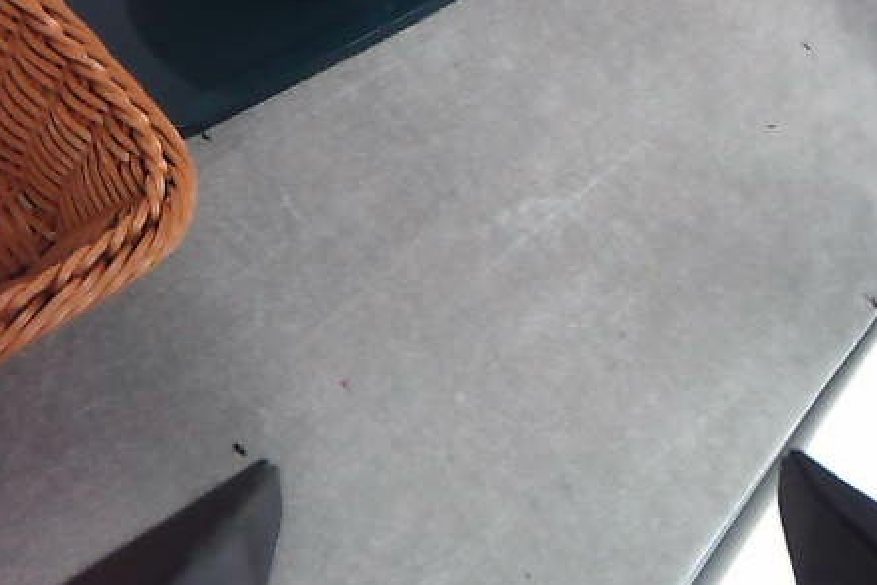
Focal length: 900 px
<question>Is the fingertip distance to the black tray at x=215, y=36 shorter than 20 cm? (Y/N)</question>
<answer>N</answer>
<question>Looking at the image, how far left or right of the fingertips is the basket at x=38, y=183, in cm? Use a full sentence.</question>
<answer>Compared with the fingertips, the basket at x=38, y=183 sits off to the side by 16.4 cm to the left.</answer>
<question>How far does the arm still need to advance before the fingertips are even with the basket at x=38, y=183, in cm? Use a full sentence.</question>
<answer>Moving straight along its axis, the tool tip reaches the level of the basket at x=38, y=183 after 18.4 cm.</answer>
